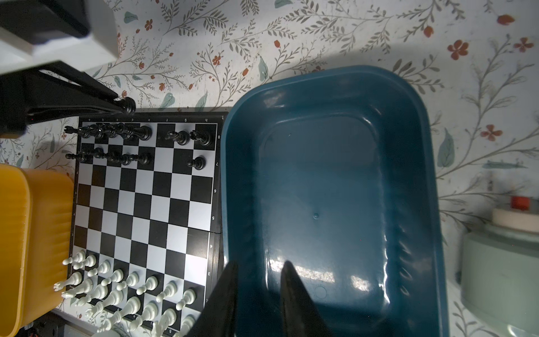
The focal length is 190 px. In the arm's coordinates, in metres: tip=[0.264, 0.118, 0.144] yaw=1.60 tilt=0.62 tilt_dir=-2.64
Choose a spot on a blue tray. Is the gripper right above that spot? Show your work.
Blue tray: pixel (330, 201)
Going straight down, the gripper lands at: (292, 219)
Gap right in the picture ≈ 0.042 m
Gap up in the picture ≈ 0.021 m
Picture right, in the arm's axes = (cos(yaw), sin(yaw)) = (cos(1.60), sin(1.60)) = (-0.029, 1.000)
Picture up, in the arm's axes = (-sin(yaw), cos(yaw)) = (-1.000, -0.029)
Move = gap right × picture right + gap up × picture up = 0.042 × (-0.029, 1.000) + 0.021 × (-1.000, -0.029) = (-0.022, 0.041) m
Goal = tip + move = (0.264, 0.118) + (-0.022, 0.041) = (0.242, 0.159) m
Length of the move = √((-0.022)² + 0.041²) = 0.047 m
Lined up (within 0.02 m)? 0.047 ≥ 0.02, so no
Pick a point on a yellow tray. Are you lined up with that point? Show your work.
Yellow tray: pixel (36, 192)
Going straight down, the gripper lands at: (292, 219)
Gap right in the picture ≈ -0.370 m
Gap up in the picture ≈ 0.026 m
Picture right, in the arm's axes = (cos(yaw), sin(yaw)) = (cos(1.60), sin(1.60)) = (-0.029, 1.000)
Picture up, in the arm's axes = (-sin(yaw), cos(yaw)) = (-1.000, -0.029)
Move = gap right × picture right + gap up × picture up = -0.370 × (-0.029, 1.000) + 0.026 × (-1.000, -0.029) = (-0.015, -0.371) m
Goal = tip + move = (0.264, 0.118) + (-0.015, -0.371) = (0.249, -0.253) m
Length of the move = √((-0.015)² + (-0.371)²) = 0.371 m
Lined up (within 0.02 m)? 0.371 ≥ 0.02, so no
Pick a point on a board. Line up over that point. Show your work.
Board: pixel (146, 211)
Going straight down, the gripper lands at: (292, 219)
Gap right in the picture ≈ -0.203 m
Gap up in the picture ≈ 0.002 m
Picture right, in the arm's axes = (cos(yaw), sin(yaw)) = (cos(1.60), sin(1.60)) = (-0.029, 1.000)
Picture up, in the arm's axes = (-sin(yaw), cos(yaw)) = (-1.000, -0.029)
Move = gap right × picture right + gap up × picture up = -0.203 × (-0.029, 1.000) + 0.002 × (-1.000, -0.029) = (0.004, -0.203) m
Goal = tip + move = (0.264, 0.118) + (0.004, -0.203) = (0.268, -0.085) m
Length of the move = √(0.004² + (-0.203)²) = 0.203 m
Lined up before moving (within 0.02 m)? 0.203 ≥ 0.02, so no
